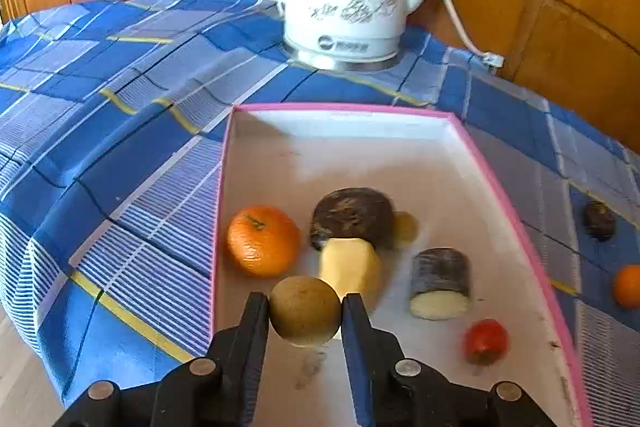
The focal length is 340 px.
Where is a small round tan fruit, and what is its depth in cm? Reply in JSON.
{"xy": [305, 310], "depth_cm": 11.0}
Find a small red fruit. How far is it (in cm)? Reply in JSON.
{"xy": [485, 340], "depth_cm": 14.8}
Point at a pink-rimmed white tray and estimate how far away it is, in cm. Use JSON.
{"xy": [510, 218], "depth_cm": 19.8}
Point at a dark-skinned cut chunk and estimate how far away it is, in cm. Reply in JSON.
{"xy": [440, 283], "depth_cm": 15.5}
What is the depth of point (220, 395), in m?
0.071
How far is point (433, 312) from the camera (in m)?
0.169
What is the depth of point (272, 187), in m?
0.235
